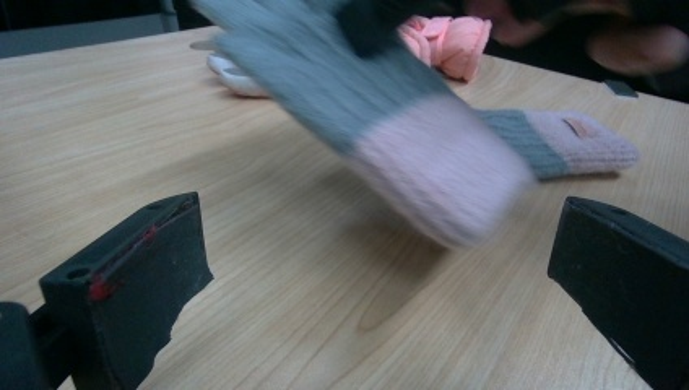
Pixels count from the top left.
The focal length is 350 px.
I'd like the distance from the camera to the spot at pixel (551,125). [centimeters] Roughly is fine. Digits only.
27
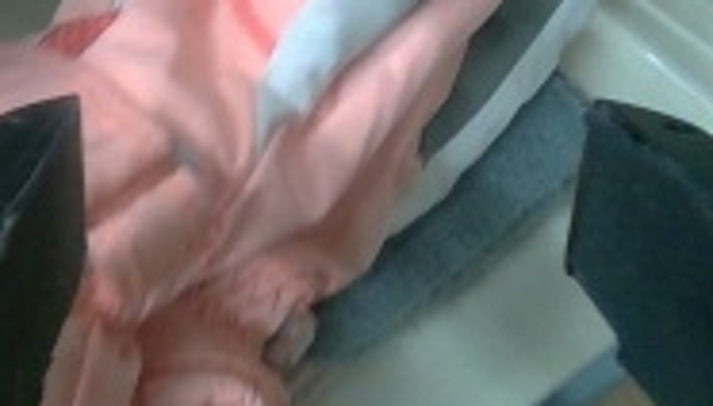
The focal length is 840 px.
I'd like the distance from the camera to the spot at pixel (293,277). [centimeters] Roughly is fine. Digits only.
17
